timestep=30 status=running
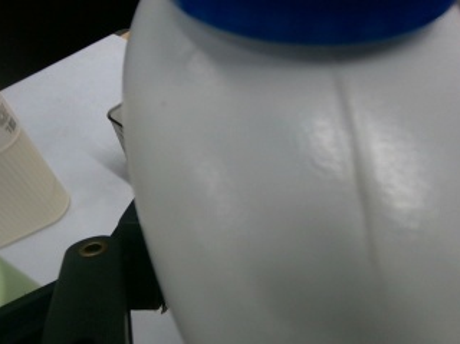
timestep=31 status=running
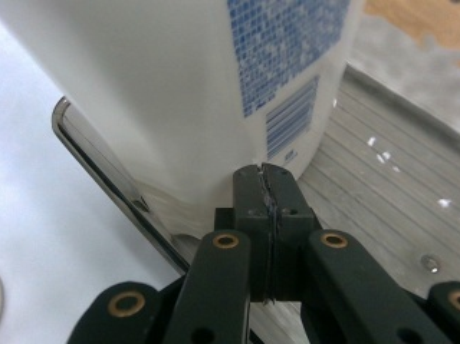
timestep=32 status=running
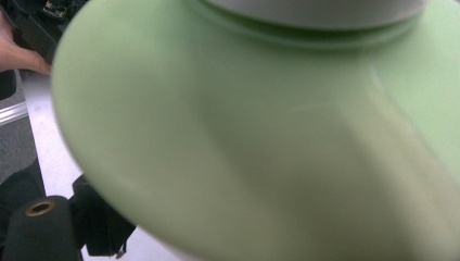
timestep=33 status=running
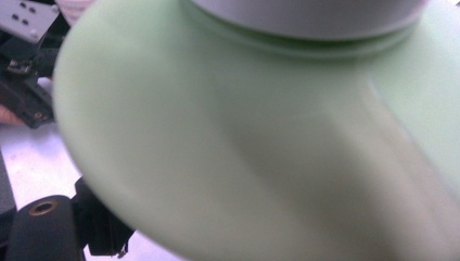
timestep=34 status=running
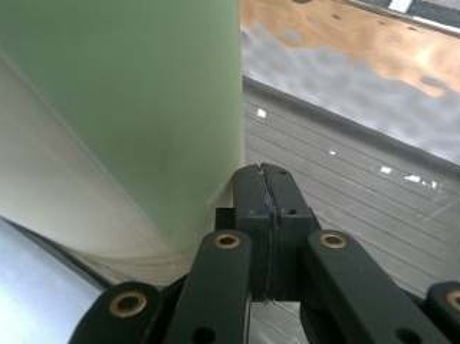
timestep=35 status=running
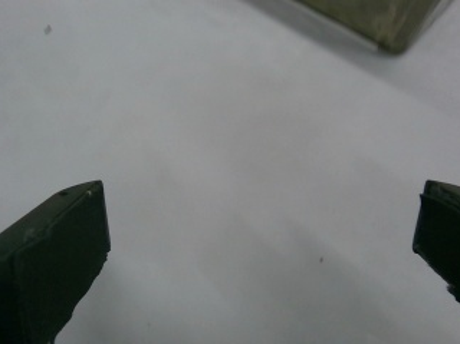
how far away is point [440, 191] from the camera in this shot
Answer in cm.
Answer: 7.7 cm
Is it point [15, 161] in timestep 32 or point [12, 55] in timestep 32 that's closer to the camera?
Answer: point [12, 55] in timestep 32
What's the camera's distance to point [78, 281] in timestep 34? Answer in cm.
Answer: 16.4 cm
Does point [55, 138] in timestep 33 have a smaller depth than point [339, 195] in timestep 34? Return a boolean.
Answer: false
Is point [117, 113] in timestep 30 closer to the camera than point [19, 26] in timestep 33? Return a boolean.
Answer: false
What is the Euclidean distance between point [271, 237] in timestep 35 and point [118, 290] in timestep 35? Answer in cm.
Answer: 6.7 cm
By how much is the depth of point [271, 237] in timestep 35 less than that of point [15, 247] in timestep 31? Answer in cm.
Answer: 2.7 cm
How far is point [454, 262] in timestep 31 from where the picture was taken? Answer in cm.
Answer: 14.3 cm
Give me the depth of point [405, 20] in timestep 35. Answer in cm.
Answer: 15.9 cm
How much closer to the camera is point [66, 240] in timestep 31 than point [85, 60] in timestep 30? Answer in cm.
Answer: 36.7 cm
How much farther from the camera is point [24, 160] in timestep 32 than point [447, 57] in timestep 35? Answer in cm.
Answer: 86.3 cm
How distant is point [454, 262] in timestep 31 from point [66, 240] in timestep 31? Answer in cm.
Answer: 19.0 cm
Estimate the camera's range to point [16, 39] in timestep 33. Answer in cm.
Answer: 23.7 cm
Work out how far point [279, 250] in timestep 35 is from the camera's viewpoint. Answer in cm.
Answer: 13.4 cm
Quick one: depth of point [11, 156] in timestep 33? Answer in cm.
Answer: 28.0 cm
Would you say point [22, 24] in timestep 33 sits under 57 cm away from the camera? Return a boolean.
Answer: true
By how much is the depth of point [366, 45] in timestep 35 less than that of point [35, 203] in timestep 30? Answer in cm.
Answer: 12.0 cm
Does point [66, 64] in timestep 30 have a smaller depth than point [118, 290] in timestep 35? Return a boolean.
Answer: false
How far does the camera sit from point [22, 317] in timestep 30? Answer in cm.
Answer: 6.3 cm
